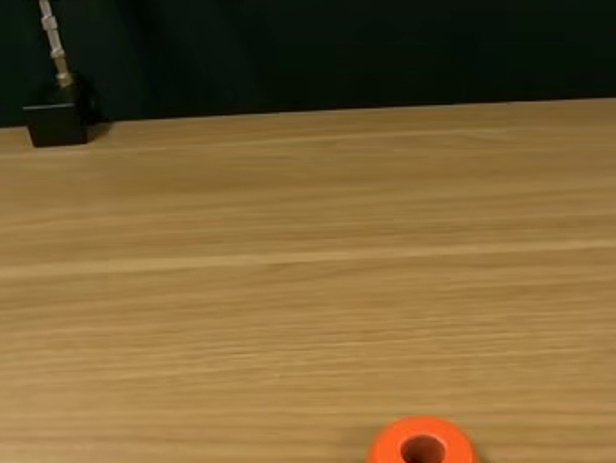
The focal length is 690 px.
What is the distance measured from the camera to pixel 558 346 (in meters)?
0.334

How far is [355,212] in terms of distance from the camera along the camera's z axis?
0.461m

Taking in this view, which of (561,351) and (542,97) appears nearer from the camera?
(561,351)

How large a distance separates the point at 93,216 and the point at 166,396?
196 mm

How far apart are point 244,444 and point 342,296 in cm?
11.4

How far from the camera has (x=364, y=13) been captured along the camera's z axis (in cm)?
68.5

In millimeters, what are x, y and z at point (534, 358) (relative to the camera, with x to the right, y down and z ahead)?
(110, 62, 328)

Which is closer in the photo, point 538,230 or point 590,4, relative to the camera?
point 538,230

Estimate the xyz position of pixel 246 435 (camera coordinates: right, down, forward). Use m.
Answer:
(-0.027, 0.090, 0.298)

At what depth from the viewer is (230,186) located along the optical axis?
50.7 centimetres

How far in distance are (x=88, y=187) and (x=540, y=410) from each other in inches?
14.25

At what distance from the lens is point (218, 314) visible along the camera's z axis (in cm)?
37.6

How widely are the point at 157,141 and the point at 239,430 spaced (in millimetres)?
337

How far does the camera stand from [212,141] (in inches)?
22.68

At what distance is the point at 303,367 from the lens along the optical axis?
33.4 cm

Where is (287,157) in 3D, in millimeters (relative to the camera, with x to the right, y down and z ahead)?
(-15, -56, 540)

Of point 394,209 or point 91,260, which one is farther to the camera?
point 394,209

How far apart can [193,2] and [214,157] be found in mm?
224

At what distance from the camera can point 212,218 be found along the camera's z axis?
466mm

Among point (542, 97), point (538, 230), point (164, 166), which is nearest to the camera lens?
point (538, 230)

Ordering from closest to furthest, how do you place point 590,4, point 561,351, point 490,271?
point 561,351, point 490,271, point 590,4

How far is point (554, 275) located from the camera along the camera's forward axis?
38.6 cm

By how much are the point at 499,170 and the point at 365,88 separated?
0.251 metres
